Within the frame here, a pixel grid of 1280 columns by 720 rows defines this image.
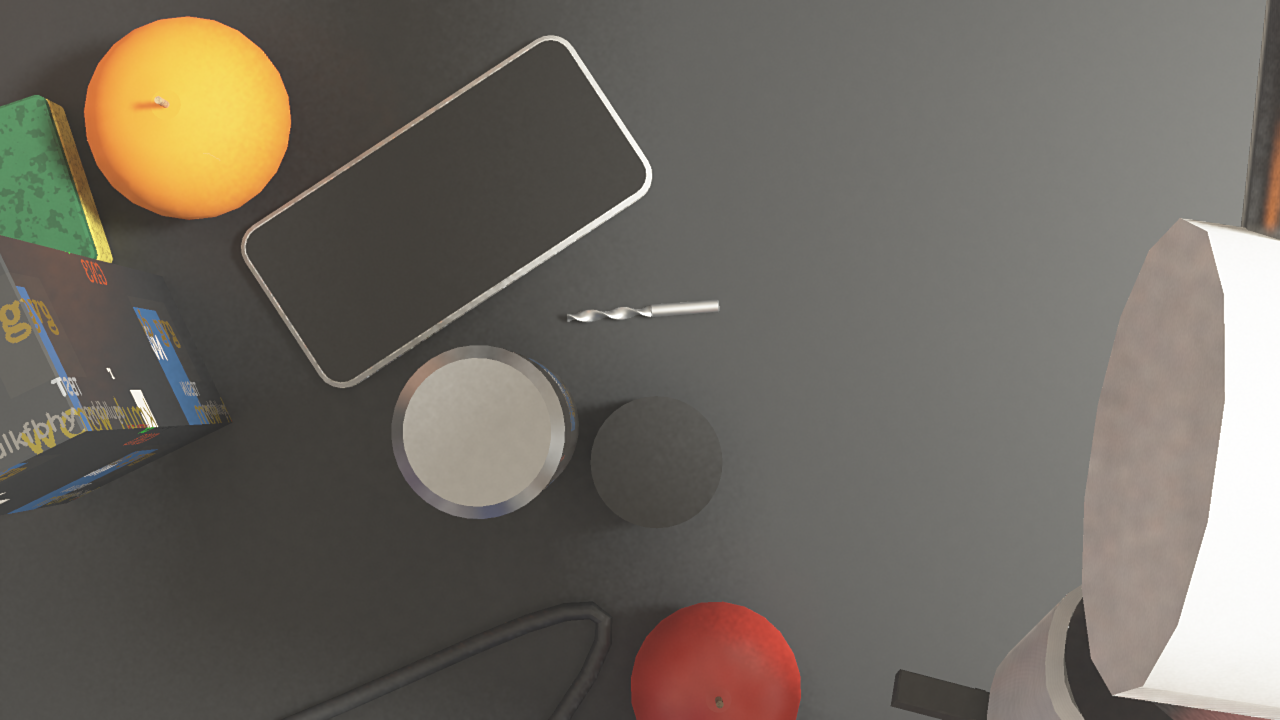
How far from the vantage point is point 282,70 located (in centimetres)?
71.9

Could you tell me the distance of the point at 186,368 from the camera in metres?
0.683

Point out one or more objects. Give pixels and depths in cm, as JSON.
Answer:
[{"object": "can", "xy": [483, 430], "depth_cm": 58.2}, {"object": "phone", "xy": [446, 211], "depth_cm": 70.9}]

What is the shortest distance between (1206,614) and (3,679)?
1.636 feet

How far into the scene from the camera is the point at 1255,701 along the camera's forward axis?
377 mm

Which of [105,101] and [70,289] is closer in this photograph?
[70,289]

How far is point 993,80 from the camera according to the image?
718 millimetres

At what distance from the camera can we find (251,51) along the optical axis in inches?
26.46

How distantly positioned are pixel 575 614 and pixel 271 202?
191 millimetres

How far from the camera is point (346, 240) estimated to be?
2.326 feet

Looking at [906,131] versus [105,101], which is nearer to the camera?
[105,101]

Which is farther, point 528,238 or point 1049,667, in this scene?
point 528,238

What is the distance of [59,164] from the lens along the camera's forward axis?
0.692m

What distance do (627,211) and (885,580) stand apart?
168 mm

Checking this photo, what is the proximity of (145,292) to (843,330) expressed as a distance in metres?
0.253

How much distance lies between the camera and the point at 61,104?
2.357 ft

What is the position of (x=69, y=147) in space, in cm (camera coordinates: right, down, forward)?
(-21.0, -7.8, 70.6)

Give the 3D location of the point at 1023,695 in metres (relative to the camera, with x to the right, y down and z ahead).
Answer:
(0.103, 0.090, 0.518)
